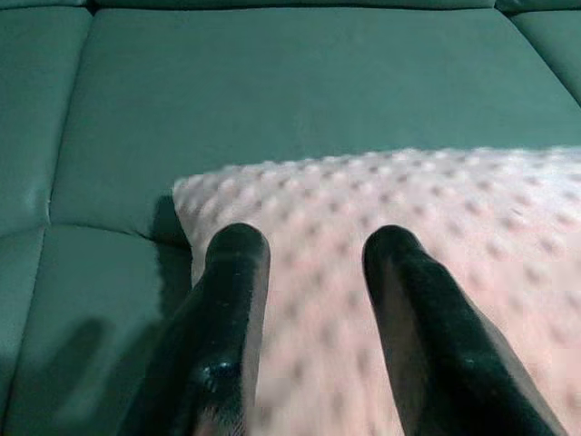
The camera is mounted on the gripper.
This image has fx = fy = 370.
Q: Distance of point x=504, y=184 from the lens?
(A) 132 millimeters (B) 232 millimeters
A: B
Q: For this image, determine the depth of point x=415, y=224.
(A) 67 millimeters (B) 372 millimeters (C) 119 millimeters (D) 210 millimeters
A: D
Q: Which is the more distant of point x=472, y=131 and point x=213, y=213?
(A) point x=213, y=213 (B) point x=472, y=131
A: B
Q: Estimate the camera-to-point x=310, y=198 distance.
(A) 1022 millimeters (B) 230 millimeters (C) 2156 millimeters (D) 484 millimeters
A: B
